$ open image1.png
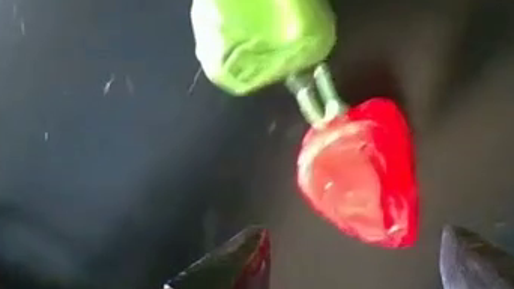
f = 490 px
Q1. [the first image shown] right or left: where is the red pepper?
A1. right

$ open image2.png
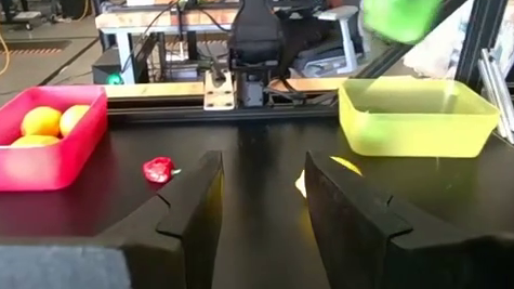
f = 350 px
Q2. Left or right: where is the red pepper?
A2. left

